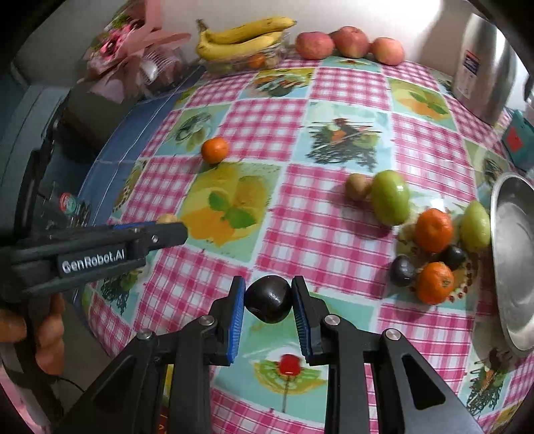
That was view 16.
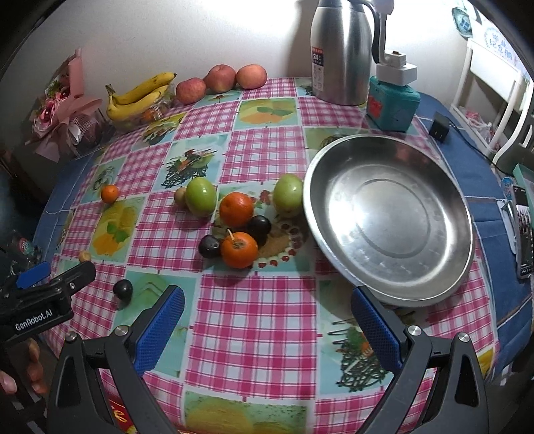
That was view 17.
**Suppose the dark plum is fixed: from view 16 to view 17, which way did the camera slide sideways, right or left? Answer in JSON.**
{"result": "right"}

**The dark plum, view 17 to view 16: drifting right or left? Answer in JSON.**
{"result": "right"}

